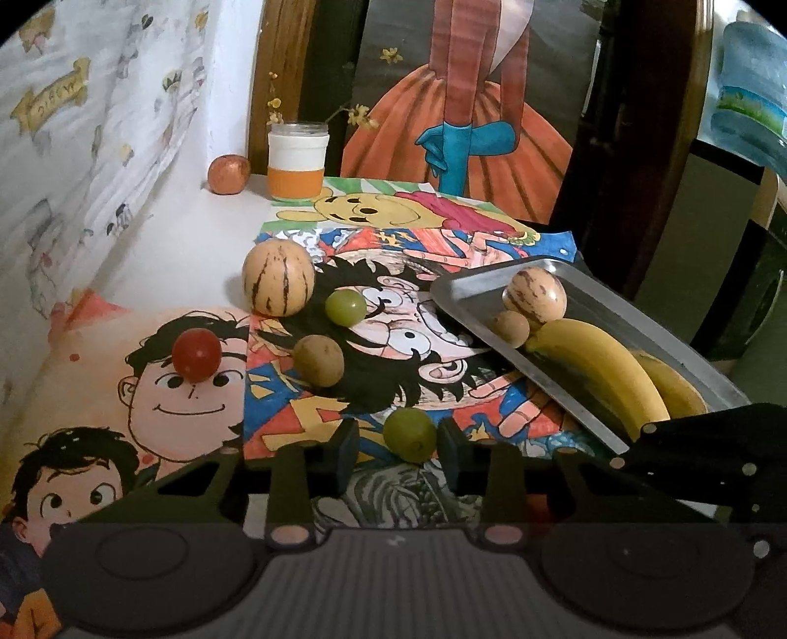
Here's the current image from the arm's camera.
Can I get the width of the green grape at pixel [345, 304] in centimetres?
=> 2.8 centimetres
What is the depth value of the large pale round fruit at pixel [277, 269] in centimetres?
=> 22.0 centimetres
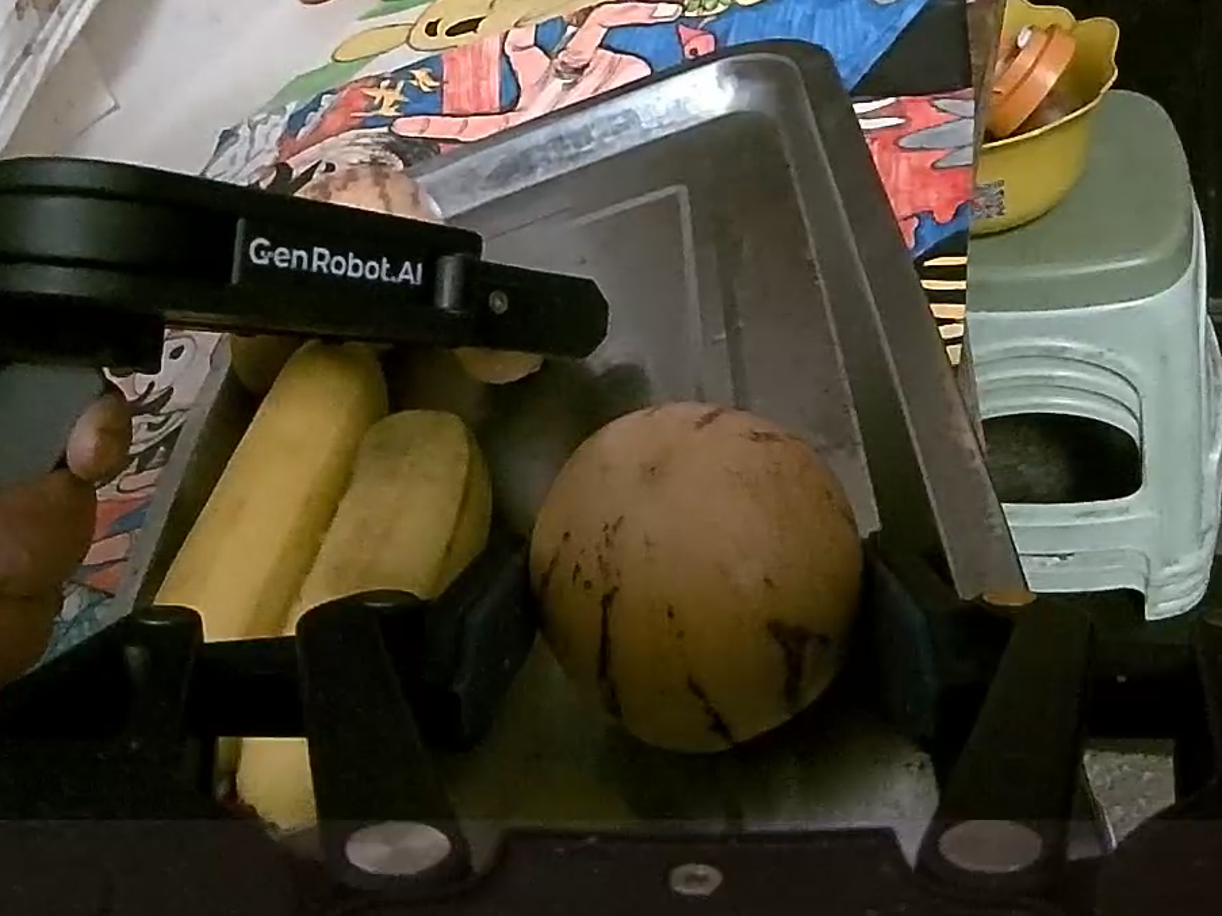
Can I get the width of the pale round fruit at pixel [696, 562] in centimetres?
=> 4.3 centimetres
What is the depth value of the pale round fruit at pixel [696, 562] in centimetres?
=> 11.9 centimetres
